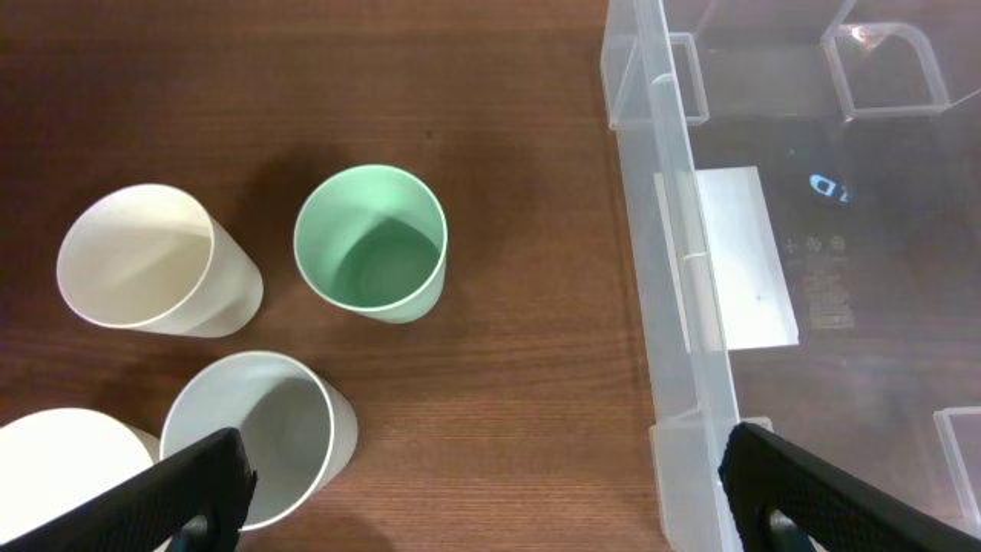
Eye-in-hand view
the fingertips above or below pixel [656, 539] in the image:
Above.
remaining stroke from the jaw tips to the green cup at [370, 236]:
22.5 centimetres.
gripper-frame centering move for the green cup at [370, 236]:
Left: 7.8 centimetres / down: 4.4 centimetres.
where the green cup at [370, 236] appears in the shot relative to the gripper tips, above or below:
Above.
